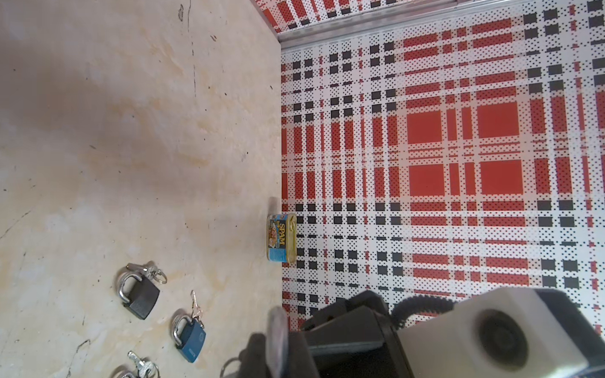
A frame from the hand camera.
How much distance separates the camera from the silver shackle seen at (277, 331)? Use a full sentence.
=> Looking through the camera, the silver shackle seen at (277, 331) is about 3.4 inches away.
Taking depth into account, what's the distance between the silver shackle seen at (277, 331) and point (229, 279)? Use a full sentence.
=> The estimated distance from point (229, 279) to the silver shackle seen at (277, 331) is 16.2 inches.
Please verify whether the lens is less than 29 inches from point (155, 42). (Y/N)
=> Y
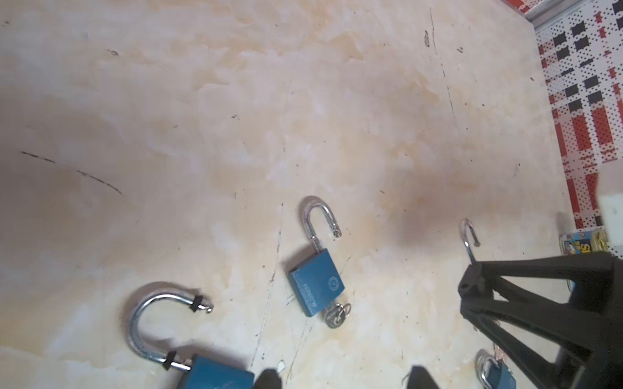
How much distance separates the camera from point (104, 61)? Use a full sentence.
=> Looking through the camera, point (104, 61) is about 8.2 inches away.
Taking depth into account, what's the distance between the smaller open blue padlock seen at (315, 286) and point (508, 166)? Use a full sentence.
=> The estimated distance from point (508, 166) to the smaller open blue padlock seen at (315, 286) is 15.0 inches.
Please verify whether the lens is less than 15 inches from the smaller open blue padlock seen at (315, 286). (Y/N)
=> Y
